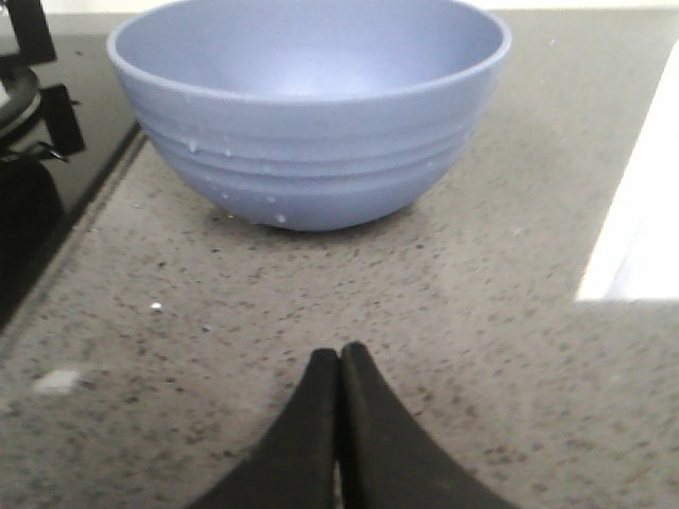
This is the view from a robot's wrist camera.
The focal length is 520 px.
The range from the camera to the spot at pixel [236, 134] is 6 in.
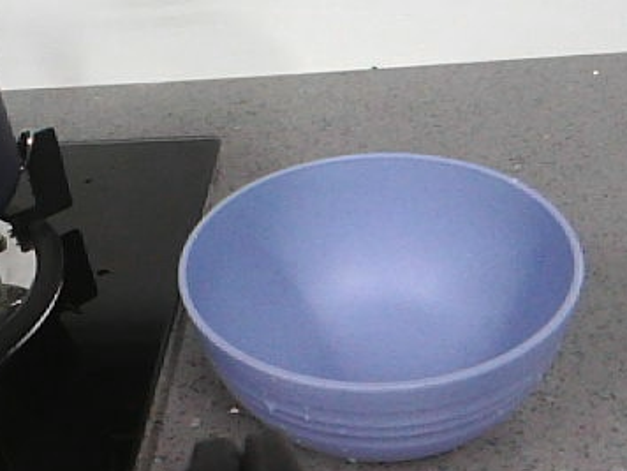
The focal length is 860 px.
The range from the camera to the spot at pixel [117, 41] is 25 in.
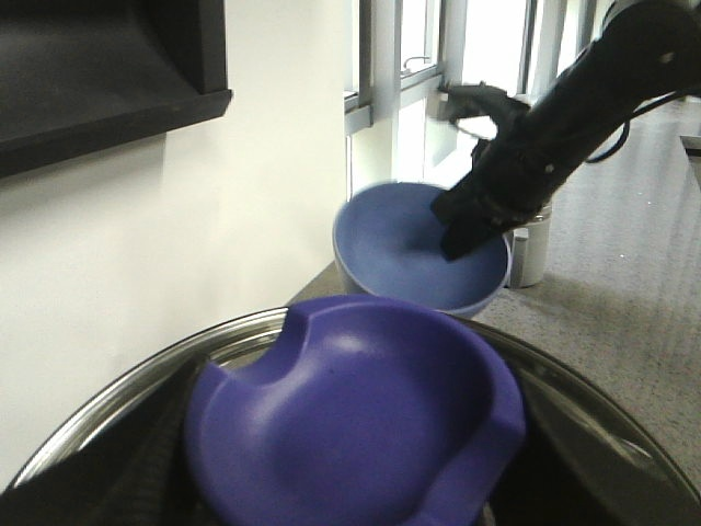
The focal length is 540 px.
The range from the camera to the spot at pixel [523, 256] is 30 in.
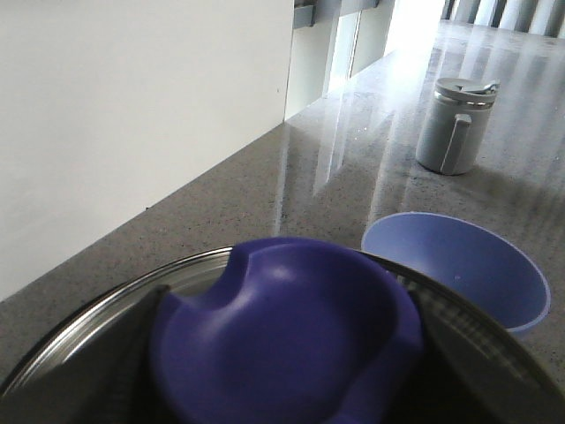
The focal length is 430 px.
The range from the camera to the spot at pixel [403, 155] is 28 in.
